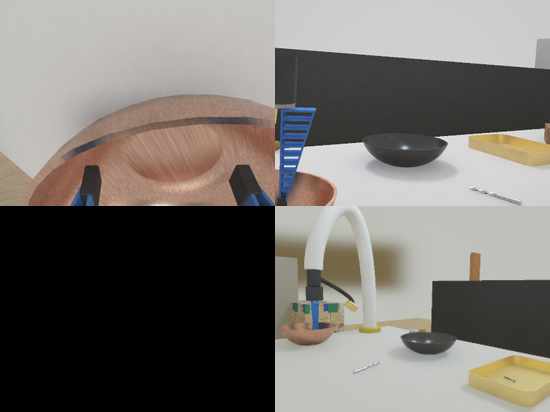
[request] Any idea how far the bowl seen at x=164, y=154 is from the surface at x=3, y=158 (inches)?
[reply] About 54.6 inches.
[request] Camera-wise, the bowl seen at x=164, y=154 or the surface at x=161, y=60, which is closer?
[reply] The surface at x=161, y=60.
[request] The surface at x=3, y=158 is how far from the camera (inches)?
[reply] About 49.7 inches.
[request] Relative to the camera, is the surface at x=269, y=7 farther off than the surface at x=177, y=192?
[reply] Nope.
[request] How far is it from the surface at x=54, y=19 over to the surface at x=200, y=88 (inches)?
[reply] About 3.3 inches.
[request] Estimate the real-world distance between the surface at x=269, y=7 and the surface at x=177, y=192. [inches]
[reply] About 5.7 inches.
